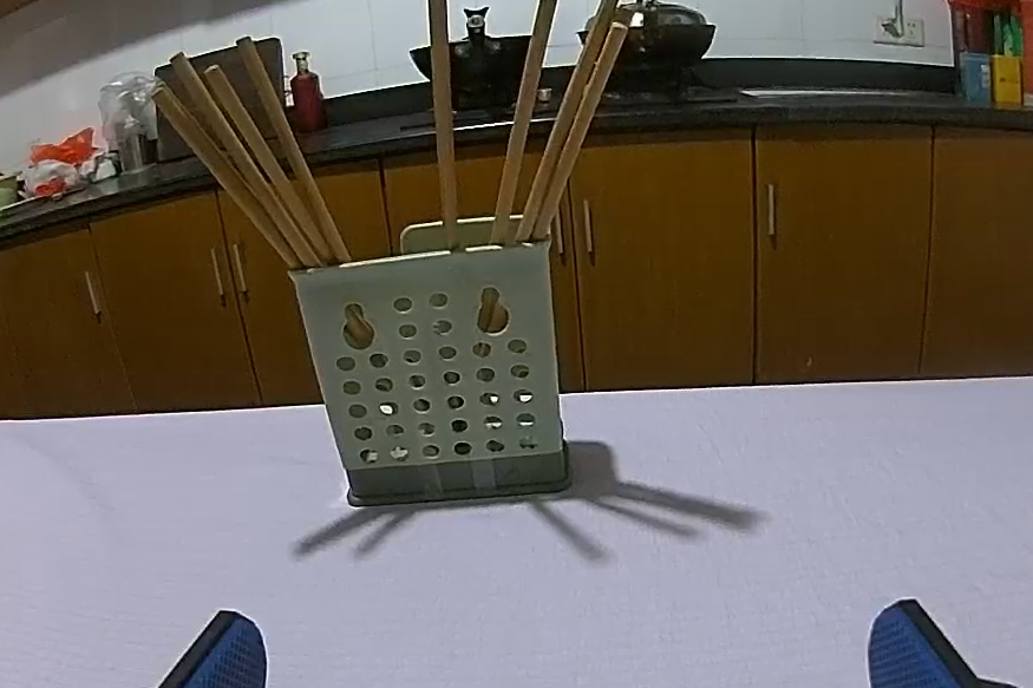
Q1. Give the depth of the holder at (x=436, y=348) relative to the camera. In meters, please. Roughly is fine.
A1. Approx. 0.38m

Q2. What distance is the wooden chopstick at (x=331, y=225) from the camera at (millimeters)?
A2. Approx. 343mm

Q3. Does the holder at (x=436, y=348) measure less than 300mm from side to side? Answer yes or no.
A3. Yes

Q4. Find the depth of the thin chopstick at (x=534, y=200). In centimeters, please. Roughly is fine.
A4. Approx. 34cm

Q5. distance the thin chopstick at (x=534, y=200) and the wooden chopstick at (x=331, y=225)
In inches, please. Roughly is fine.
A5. Approx. 4in

